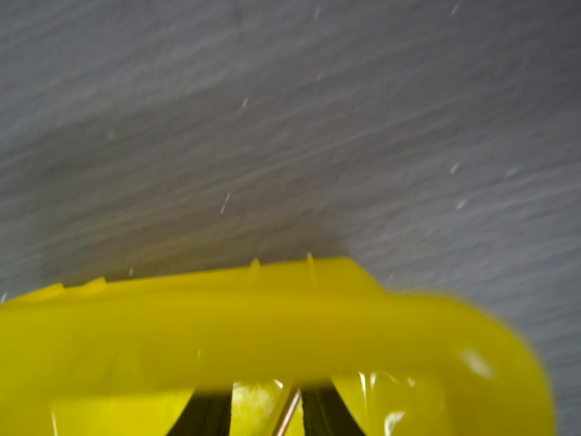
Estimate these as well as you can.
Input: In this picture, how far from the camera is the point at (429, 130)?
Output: Around 10 centimeters.
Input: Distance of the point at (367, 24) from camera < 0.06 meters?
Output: no
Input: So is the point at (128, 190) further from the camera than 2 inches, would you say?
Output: yes
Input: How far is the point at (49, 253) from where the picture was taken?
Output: Roughly 11 centimeters.
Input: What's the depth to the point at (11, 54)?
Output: Depth: 10 centimeters.
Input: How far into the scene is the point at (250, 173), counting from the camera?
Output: Depth: 10 centimeters.
